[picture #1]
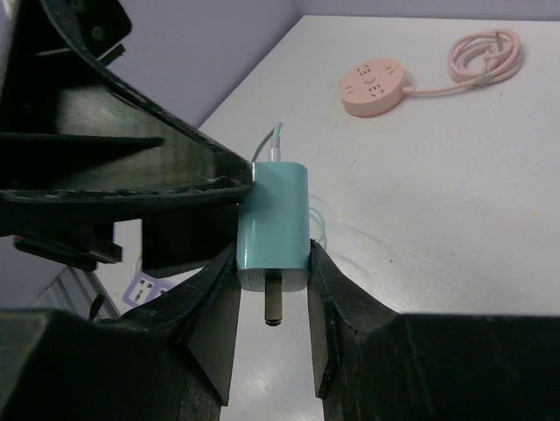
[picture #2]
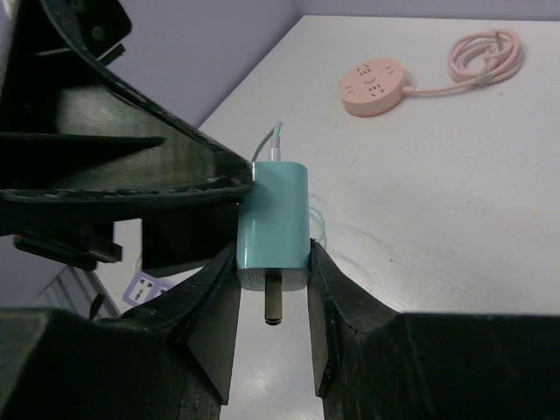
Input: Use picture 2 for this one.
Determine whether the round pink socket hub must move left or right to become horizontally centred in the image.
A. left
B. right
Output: A
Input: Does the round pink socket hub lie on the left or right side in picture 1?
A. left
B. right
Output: B
